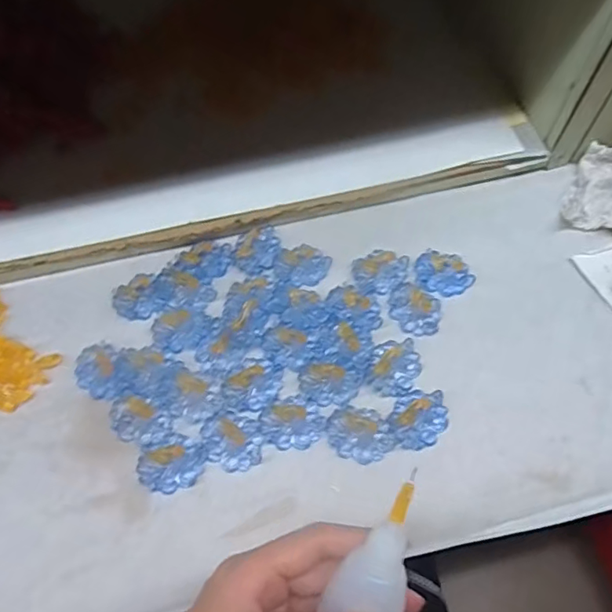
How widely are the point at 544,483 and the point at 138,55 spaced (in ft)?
1.393

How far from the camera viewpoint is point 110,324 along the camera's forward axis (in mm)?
337

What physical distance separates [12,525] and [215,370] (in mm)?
135

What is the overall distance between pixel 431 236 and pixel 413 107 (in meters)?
0.150

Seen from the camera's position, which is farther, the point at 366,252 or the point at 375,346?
the point at 366,252

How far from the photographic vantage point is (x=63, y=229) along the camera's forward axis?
1.219 feet

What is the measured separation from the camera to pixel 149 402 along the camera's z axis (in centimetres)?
30.9

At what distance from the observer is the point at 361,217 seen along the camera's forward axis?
370 mm

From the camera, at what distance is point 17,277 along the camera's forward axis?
34.9 cm

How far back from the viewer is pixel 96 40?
0.422 metres

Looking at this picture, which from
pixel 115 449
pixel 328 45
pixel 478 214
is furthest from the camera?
pixel 328 45

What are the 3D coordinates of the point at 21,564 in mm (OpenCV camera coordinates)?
(-149, 136, 276)

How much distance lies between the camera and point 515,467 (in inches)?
11.56

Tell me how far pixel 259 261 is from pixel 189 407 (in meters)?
0.108

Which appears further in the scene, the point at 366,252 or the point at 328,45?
the point at 328,45

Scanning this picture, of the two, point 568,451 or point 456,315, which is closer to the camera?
point 568,451

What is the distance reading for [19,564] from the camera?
0.907ft

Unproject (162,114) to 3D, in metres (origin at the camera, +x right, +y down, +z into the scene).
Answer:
(-0.113, -0.150, 0.412)

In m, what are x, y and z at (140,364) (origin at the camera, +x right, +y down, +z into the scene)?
(-0.099, 0.035, 0.316)

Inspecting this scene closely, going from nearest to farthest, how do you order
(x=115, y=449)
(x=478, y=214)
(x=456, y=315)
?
(x=115, y=449) < (x=456, y=315) < (x=478, y=214)

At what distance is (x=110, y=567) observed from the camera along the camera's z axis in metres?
0.276

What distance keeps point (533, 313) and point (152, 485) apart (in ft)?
0.838

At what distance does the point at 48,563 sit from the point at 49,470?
4.8 centimetres
